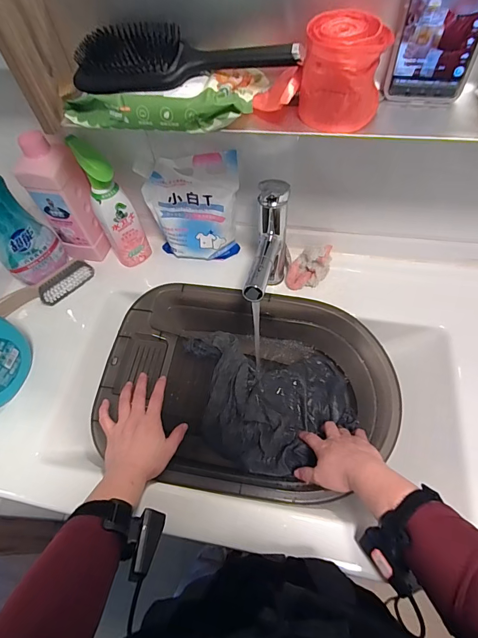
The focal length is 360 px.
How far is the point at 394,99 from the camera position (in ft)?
1.362

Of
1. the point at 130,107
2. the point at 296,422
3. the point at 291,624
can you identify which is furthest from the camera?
the point at 296,422

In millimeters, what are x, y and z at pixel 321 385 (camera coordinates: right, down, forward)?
(148, 121, 651)

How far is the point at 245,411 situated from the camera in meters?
0.595

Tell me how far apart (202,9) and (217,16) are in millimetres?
17

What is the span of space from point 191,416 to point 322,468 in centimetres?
22.1

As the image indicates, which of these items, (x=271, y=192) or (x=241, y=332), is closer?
(x=271, y=192)

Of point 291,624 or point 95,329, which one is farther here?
point 95,329

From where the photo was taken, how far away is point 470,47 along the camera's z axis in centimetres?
36.4

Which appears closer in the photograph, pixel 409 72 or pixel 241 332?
pixel 409 72

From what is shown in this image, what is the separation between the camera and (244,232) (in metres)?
0.694

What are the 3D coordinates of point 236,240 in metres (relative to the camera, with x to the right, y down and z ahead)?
(-0.004, -0.153, 0.701)

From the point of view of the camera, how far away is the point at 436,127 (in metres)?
0.384

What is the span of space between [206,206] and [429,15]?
0.372m

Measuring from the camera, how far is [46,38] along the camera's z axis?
406 millimetres

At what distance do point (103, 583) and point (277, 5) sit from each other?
2.100 ft

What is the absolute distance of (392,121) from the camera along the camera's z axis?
1.295 ft

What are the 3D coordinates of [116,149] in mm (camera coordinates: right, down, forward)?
(-212, -294, 623)

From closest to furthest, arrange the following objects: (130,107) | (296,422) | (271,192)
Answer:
(130,107) < (271,192) < (296,422)

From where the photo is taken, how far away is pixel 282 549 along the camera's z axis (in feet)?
1.507

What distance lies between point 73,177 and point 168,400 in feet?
1.335

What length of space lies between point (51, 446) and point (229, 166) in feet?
1.682

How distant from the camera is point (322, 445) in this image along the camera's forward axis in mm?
532
